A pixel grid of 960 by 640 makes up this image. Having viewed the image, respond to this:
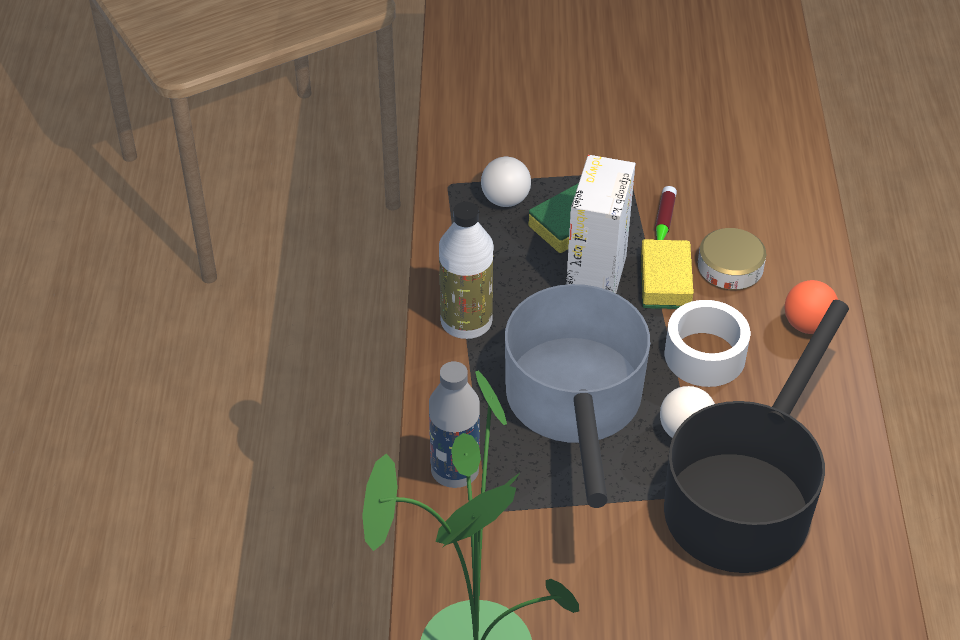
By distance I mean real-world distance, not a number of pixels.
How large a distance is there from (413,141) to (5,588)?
1204 mm

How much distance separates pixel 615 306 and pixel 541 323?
0.095 meters

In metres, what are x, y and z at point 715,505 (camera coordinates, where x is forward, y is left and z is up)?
(1.854, -0.268, -0.211)

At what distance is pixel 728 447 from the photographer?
6.215 feet

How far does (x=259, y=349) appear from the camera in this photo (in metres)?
2.856

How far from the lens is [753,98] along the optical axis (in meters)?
2.343

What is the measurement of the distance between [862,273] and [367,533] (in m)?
1.813

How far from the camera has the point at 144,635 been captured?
246.8 centimetres

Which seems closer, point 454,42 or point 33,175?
point 454,42

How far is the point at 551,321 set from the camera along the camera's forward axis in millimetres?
1998

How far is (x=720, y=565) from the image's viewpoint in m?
1.795

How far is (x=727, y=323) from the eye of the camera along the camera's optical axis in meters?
2.007

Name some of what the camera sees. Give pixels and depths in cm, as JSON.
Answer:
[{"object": "pot", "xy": [577, 357], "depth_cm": 200.4}, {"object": "ball", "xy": [808, 305], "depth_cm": 199.1}]

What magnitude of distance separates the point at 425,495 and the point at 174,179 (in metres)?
1.465

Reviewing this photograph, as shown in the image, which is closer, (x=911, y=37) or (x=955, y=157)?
(x=955, y=157)

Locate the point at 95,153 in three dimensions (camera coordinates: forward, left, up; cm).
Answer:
(320.0, 75.5, 32.7)

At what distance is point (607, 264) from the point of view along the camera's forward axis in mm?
2004

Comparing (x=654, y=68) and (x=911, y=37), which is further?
(x=911, y=37)
